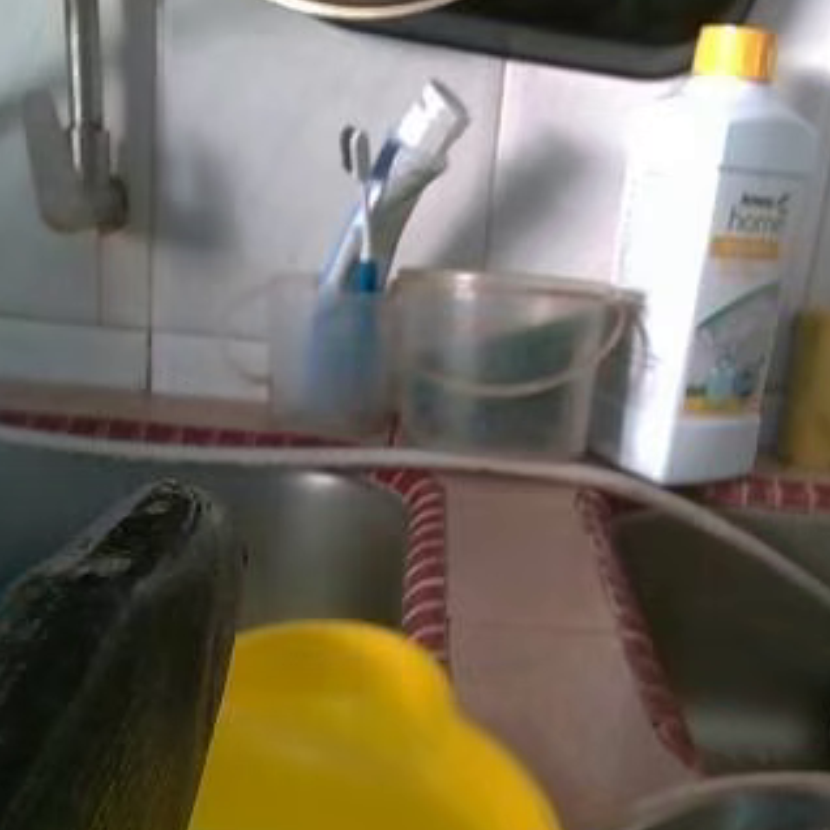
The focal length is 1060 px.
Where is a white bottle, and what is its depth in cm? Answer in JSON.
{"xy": [721, 168], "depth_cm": 49.3}
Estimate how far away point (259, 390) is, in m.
0.615
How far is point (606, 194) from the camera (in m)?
0.594
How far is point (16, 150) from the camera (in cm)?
57.0
